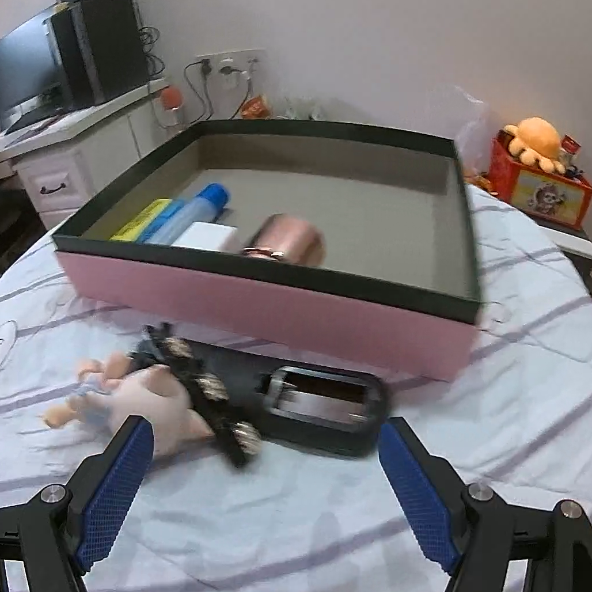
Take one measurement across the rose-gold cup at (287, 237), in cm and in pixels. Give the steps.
Physical size ≈ 4.1 cm
Edges: (257, 233), (324, 244)
Size in pixels = √((324 - 257)² + (244 - 233)²) = 68 px
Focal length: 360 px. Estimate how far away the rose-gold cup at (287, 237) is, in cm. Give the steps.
Depth = focal length × physical size / size in pixels = 360 × 4.1 / 68 = 21.7 cm
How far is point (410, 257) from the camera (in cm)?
24.5
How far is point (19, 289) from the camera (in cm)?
27.5
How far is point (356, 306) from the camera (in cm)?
16.6
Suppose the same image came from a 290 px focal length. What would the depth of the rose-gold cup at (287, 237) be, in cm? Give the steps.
Depth = focal length × physical size / size in pixels = 290 × 4.1 / 68 = 17.5 cm
